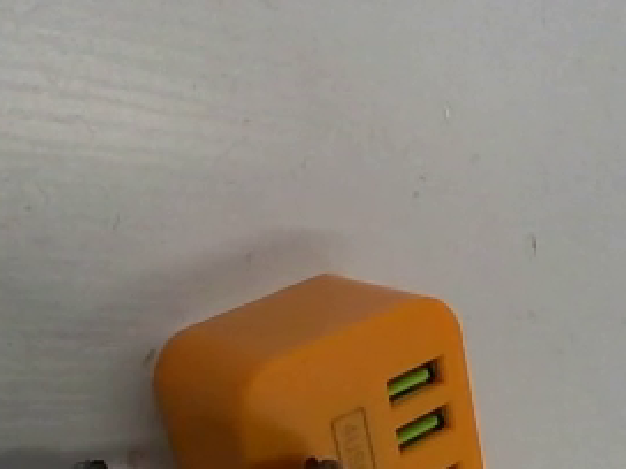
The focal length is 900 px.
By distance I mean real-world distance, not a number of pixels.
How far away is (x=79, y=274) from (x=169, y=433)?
3.3 cm

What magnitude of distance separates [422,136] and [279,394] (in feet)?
0.250

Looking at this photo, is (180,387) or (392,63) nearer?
(180,387)

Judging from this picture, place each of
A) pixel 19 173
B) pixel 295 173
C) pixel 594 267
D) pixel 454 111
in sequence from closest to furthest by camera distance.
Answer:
pixel 19 173, pixel 295 173, pixel 454 111, pixel 594 267

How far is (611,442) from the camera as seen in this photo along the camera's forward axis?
0.786ft

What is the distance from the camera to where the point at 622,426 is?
24.2 centimetres

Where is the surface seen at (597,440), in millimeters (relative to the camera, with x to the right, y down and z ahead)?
(75, 54, 236)

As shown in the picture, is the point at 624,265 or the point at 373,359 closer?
the point at 373,359

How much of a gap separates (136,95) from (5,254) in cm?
3.6

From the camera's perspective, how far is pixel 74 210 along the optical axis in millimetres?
152

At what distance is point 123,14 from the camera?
0.155 m

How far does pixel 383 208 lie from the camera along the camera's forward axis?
0.624 ft

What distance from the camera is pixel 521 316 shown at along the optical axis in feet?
0.709

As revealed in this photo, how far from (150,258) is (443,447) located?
0.206 feet

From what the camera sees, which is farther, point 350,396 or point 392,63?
point 392,63

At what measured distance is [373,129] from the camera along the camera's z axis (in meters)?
0.187

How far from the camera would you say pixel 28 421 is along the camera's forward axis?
14.9cm

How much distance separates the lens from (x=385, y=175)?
0.623 ft

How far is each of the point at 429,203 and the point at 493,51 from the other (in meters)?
0.037

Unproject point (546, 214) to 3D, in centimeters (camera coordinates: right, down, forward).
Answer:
(5.5, -0.4, 21.9)

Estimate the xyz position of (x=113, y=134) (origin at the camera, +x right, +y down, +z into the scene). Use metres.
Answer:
(-0.034, -0.017, 0.155)

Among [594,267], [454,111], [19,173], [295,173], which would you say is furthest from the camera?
[594,267]

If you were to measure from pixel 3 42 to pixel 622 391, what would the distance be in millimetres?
179
